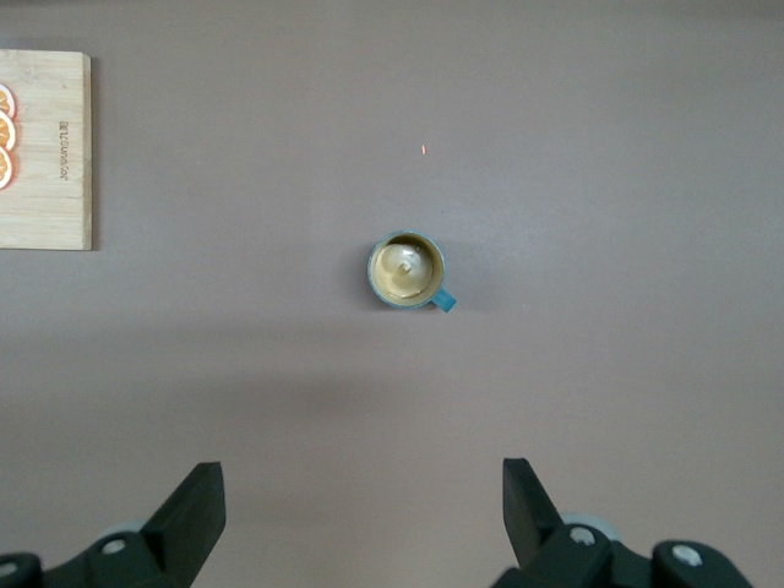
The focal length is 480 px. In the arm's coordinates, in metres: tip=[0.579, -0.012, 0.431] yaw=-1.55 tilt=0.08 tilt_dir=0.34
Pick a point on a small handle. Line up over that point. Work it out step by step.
Small handle: pixel (442, 299)
Going straight down, the gripper lands at: (392, 330)
Offset right in the image ≈ 0.061 m
Offset up in the image ≈ 0.041 m
Image right, in the arm's axes = (cos(yaw), sin(yaw)) = (cos(-1.55), sin(-1.55)) = (0.021, -1.000)
Image up, in the arm's axes = (-sin(yaw), cos(yaw)) = (1.000, 0.021)
Move = offset right * image right + offset up * image up = 0.061 * (0.021, -1.000) + 0.041 * (1.000, 0.021) = (0.042, -0.060) m
Target = tip + move = (0.579, -0.012) + (0.042, -0.060) = (0.621, -0.072) m
Distance to move = sqrt(0.042^2 + (-0.060)^2) = 0.073 m
Lined up to begin with (within 0.02 m)? 0.073 >= 0.02, so no
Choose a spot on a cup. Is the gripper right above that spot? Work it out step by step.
Cup: pixel (407, 268)
Going straight down, the gripper lands at: (392, 330)
Offset right in the image ≈ 0.019 m
Offset up in the image ≈ 0.078 m
Image right, in the arm's axes = (cos(yaw), sin(yaw)) = (cos(-1.55), sin(-1.55)) = (0.021, -1.000)
Image up, in the arm's axes = (-sin(yaw), cos(yaw)) = (1.000, 0.021)
Move = offset right * image right + offset up * image up = 0.019 * (0.021, -1.000) + 0.078 * (1.000, 0.021) = (0.078, -0.017) m
Target = tip + move = (0.579, -0.012) + (0.078, -0.017) = (0.657, -0.029) m
Distance to move = sqrt(0.078^2 + (-0.017)^2) = 0.080 m
Lined up (within 0.02 m)? 0.080 >= 0.02, so no
